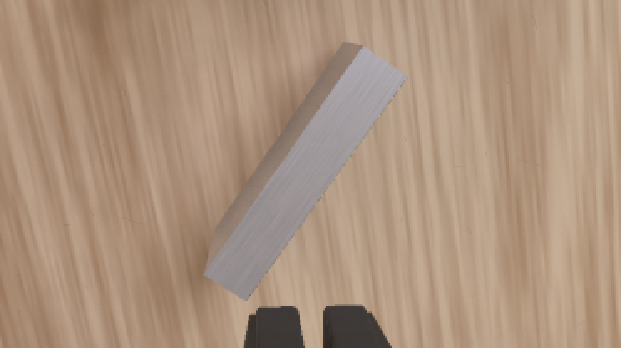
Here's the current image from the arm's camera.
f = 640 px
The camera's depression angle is 76 deg.
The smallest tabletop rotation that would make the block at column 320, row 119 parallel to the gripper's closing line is 55 deg.
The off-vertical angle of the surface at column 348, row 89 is 89 deg.
